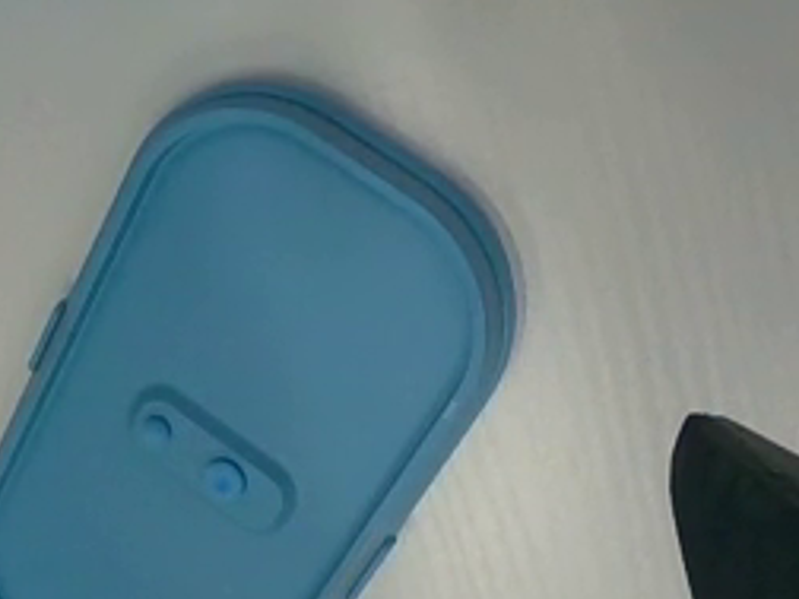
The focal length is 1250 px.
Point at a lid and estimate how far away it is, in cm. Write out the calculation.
Location: (274, 347)
Opposite edges: (61, 306), (398, 526)
Span in pixels = √((398 − 61)² + (526 − 306)²) = 402 px
Actual span ≈ 10.1 cm
Depth = focal length × actual span ÷ span in pixels = 1250 × 10.1 ÷ 402 = 31.4 cm
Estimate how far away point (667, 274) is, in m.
0.265
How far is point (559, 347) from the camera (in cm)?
27.9
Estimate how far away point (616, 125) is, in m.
0.260
